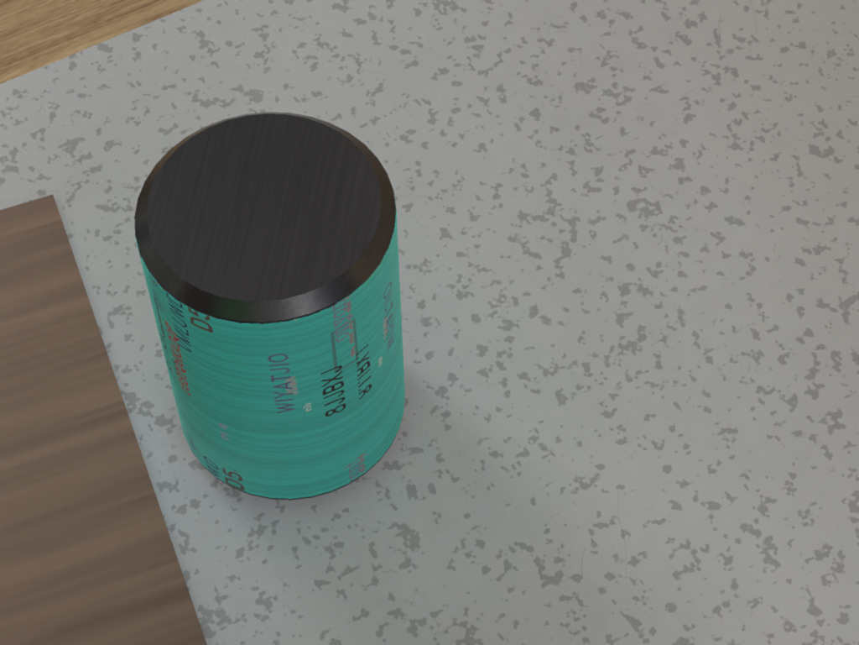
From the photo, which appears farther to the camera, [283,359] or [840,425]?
[840,425]

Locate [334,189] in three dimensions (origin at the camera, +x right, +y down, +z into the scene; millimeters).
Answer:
(-27, -38, 527)

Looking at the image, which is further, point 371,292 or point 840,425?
point 840,425

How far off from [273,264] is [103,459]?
125mm

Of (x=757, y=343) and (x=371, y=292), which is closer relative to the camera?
(x=371, y=292)

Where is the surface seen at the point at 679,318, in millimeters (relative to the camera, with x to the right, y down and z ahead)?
(85, -1, 633)

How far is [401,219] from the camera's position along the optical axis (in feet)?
2.157

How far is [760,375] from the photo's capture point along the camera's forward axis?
620 millimetres

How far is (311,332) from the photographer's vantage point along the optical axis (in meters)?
0.516

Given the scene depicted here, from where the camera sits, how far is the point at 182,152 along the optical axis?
1.754 ft

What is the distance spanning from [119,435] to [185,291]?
0.113 meters

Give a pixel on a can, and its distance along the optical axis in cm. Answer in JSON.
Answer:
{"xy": [277, 301], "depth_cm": 50.6}

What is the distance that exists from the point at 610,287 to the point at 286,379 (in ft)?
0.498

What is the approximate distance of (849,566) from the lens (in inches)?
22.87

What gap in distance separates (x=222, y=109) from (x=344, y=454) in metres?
0.169

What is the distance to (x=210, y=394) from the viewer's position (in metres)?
0.547

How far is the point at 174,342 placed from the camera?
1.762ft

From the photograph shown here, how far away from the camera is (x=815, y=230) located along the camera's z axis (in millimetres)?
653
